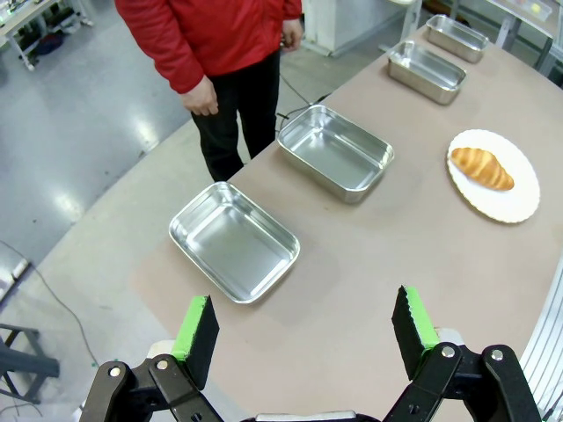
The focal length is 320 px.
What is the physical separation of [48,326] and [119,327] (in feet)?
1.572

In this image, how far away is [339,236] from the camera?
0.509m

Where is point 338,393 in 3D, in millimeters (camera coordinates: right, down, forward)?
(79, 249, 396)

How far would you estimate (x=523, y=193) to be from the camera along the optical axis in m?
0.515

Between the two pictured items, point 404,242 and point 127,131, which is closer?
point 404,242

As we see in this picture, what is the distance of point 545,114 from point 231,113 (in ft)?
3.179

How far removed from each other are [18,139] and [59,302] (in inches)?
67.29

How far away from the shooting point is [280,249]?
1.644ft

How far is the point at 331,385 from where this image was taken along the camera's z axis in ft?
1.318

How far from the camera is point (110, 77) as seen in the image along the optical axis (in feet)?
7.371

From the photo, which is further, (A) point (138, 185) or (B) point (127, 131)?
(B) point (127, 131)

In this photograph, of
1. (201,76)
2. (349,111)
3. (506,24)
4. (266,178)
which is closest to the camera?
(266,178)

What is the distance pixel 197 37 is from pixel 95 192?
142.7 cm

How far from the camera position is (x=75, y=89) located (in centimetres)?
225.0

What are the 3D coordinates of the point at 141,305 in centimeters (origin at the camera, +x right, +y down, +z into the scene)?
(-67.0, 42.8, 138.2)

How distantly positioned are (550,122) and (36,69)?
4324 mm

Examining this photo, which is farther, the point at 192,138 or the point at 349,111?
the point at 192,138

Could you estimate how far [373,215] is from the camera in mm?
523

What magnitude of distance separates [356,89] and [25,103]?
129.47 inches

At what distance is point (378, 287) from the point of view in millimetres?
465

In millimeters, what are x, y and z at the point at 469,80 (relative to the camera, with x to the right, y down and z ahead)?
(495, -357, 689)

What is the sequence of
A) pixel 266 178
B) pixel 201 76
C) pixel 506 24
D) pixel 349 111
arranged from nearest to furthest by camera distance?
pixel 266 178
pixel 349 111
pixel 201 76
pixel 506 24

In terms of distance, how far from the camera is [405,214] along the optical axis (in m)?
0.521
